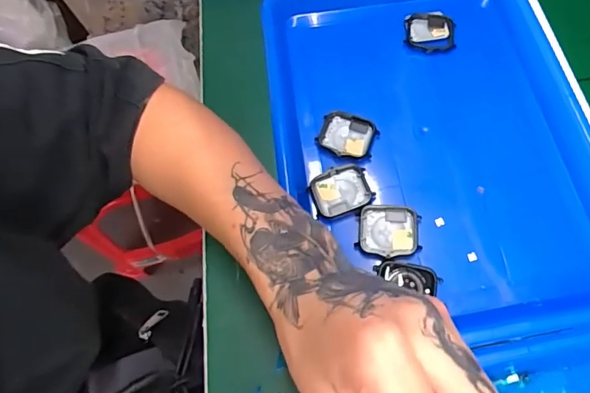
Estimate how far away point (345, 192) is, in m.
0.345
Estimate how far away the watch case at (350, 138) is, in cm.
37.2
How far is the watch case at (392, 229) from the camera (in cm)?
33.4
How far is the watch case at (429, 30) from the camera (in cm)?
42.4
